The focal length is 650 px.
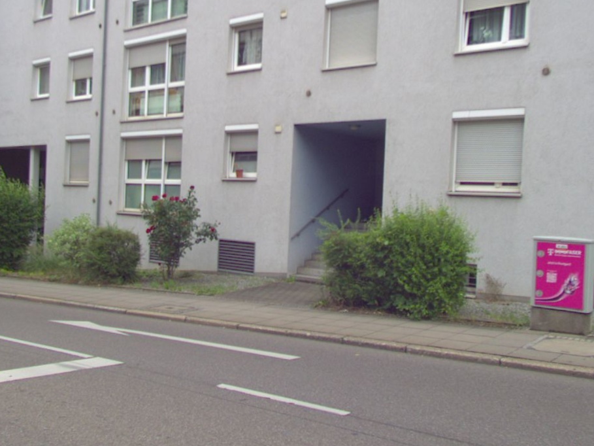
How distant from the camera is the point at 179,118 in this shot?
58.9 feet

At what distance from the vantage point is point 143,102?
63.7 feet

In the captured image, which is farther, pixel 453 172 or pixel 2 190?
pixel 2 190

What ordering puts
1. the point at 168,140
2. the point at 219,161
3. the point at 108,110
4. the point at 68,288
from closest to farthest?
1. the point at 68,288
2. the point at 219,161
3. the point at 168,140
4. the point at 108,110

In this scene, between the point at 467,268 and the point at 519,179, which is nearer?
the point at 467,268

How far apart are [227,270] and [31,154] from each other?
34.5 ft

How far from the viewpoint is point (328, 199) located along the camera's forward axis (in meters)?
16.9

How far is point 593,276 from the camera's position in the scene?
9094mm

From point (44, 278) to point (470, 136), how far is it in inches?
453

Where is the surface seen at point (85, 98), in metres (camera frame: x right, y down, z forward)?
(-6.97, -4.01, 20.99)

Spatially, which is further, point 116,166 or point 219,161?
point 116,166

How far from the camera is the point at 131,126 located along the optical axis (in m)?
19.2

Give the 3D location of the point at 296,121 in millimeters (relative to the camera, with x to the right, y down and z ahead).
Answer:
(-34, -2353, 15567)

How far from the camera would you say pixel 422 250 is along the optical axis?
10.6 m

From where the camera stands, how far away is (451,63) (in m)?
13.2

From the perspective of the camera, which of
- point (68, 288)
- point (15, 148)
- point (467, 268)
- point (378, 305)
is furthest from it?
point (15, 148)

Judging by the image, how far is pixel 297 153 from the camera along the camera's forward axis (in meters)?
15.7

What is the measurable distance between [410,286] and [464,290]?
897 mm

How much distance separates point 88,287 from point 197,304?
14.4 feet

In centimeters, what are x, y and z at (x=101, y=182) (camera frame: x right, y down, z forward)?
(-615, -123, 2006)

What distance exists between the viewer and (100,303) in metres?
13.0

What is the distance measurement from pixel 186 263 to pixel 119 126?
4948mm

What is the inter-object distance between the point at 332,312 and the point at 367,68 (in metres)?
5.73
